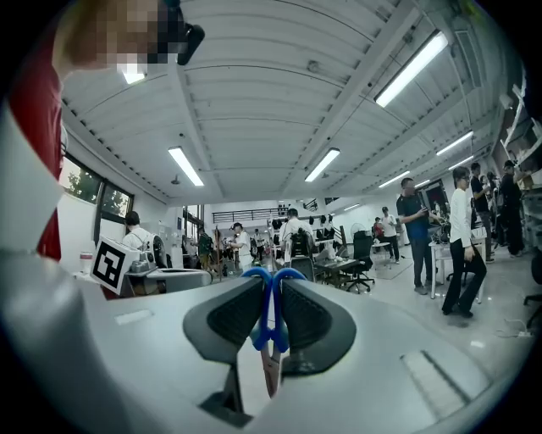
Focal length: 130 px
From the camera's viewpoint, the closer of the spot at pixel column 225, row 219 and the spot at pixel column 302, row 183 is the spot at pixel column 302, row 183.
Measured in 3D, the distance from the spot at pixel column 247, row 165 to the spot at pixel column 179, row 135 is 1.4 m.
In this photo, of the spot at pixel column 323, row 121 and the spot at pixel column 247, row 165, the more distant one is the spot at pixel column 247, row 165.
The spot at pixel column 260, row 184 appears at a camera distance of 3.6 m.
